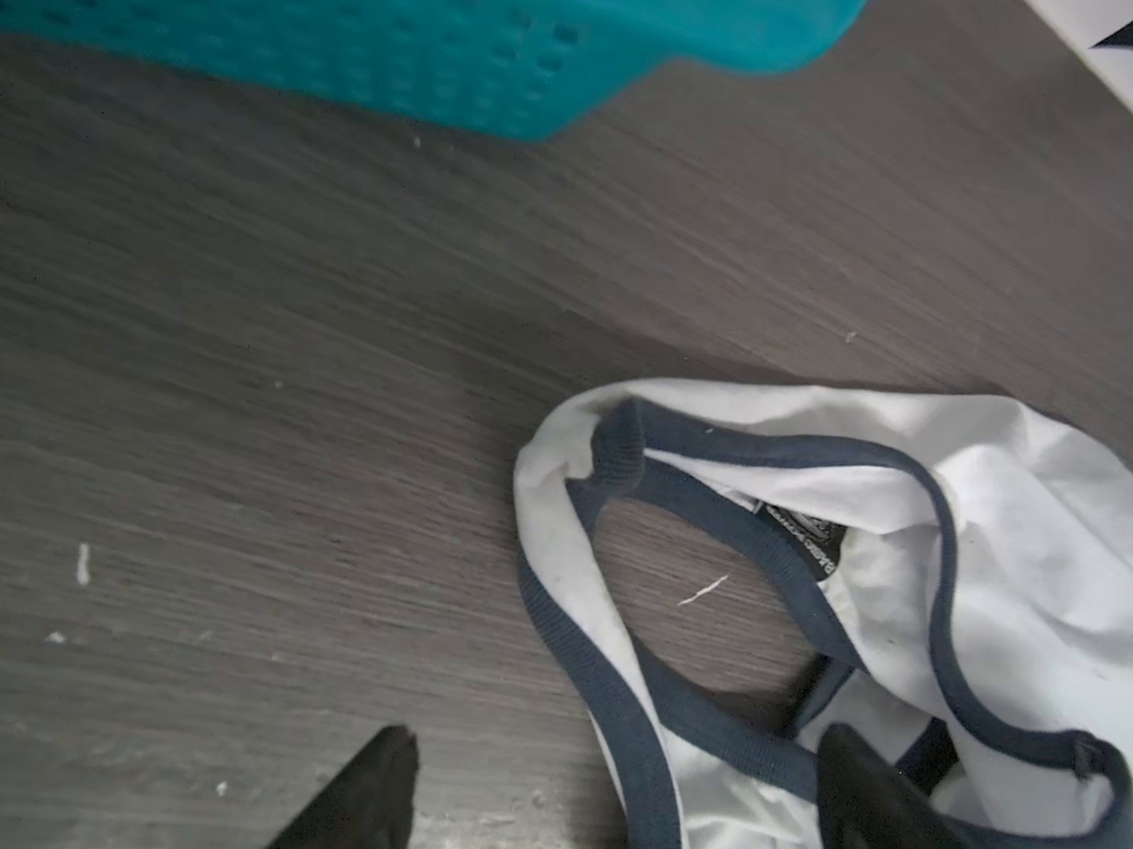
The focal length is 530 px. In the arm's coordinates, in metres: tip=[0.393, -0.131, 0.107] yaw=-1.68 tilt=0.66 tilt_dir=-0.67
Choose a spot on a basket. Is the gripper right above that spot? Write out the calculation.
Basket: at (405, 55)
Spot straight below the gripper: (492, 643)
Offset right in the image ~ -0.033 m
Offset up in the image ~ 0.146 m
Image right, in the arm's axes = (cos(yaw), sin(yaw)) = (cos(-1.68), sin(-1.68)) = (-0.109, -0.994)
Image up, in the arm's axes = (-sin(yaw), cos(yaw)) = (0.994, -0.109)
Move = offset right * image right + offset up * image up = -0.033 * (-0.109, -0.994) + 0.146 * (0.994, -0.109) = (0.149, 0.017) m
Target = tip + move = (0.393, -0.131) + (0.149, 0.017) = (0.542, -0.114) m
Length of the move = sqrt(0.149**2 + 0.017**2) = 0.150 m
Lined up (within 0.02 m)? 0.150 >= 0.02, so no
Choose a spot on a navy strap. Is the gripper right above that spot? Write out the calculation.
Navy strap: at (640, 792)
Spot straight below the gripper: (492, 643)
Offset right in the image ~ 0.037 m
Offset up in the image ~ -0.035 m
Image right, in the arm's axes = (cos(yaw), sin(yaw)) = (cos(-1.68), sin(-1.68)) = (-0.109, -0.994)
Image up, in the arm's axes = (-sin(yaw), cos(yaw)) = (0.994, -0.109)
Move = offset right * image right + offset up * image up = 0.037 * (-0.109, -0.994) + (-0.035) * (0.994, -0.109) = (-0.039, -0.033) m
Target = tip + move = (0.393, -0.131) + (-0.039, -0.033) = (0.354, -0.164) m
Length of the move = sqrt((-0.039)**2 + (-0.033)**2) = 0.051 m
Lined up (within 0.02 m)? 0.051 >= 0.02, so no
